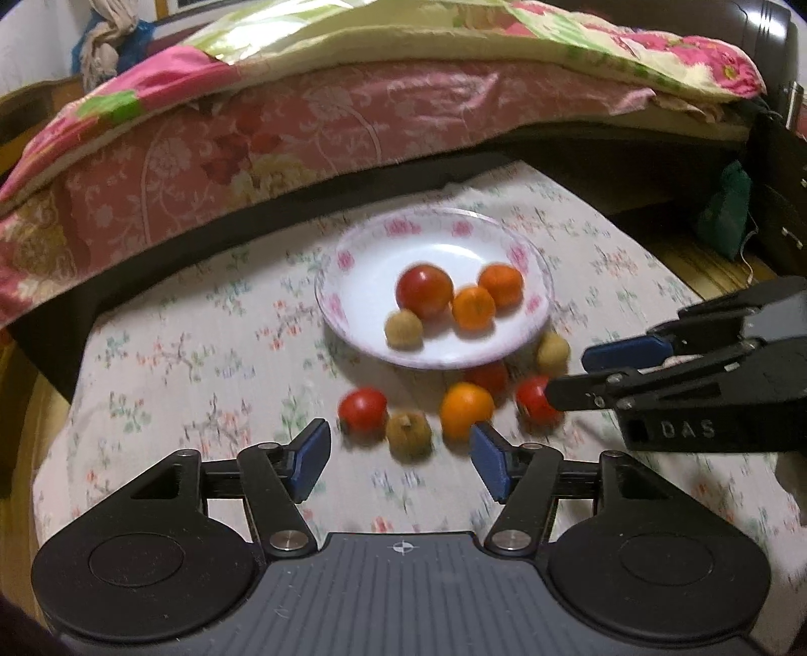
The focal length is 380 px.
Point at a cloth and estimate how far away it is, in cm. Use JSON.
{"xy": [225, 358], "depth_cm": 26.9}
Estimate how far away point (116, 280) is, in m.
0.297
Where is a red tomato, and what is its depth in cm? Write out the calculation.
Position in the image: (424, 290)
Opposite edges: (400, 277), (448, 304)
Apparent size = √((448 − 400)² + (304 − 277)²) = 55 px
True size ≈ 3.9 cm
Distance = focal length × true size / apparent size = 380 × 3.9 / 55 = 26.9 cm
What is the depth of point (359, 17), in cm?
29.9
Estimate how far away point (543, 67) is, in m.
0.374
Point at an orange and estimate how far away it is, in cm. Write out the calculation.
Position in the image: (466, 404)
Opposite edges: (467, 382), (467, 440)
Apparent size = 440 − 382 = 58 px
True size ≈ 3.4 cm
Distance = focal length × true size / apparent size = 380 × 3.4 / 58 = 22.3 cm
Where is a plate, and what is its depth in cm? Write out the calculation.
Position in the image: (354, 288)
Opposite edges: (316, 278), (552, 298)
Apparent size = √((552 − 316)² + (298 − 278)²) = 237 px
True size ≈ 17.4 cm
Distance = focal length × true size / apparent size = 380 × 17.4 / 237 = 27.9 cm
